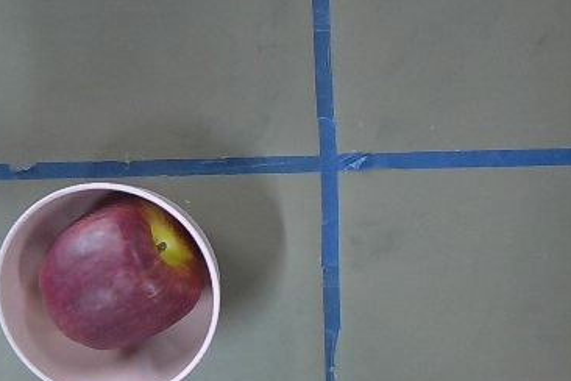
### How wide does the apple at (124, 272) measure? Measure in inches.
roughly 3.2 in

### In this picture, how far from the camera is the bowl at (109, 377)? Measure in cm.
39.9 cm or so.

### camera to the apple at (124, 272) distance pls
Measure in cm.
37.1 cm.

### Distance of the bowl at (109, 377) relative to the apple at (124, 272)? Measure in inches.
My estimate is 2.7 in.

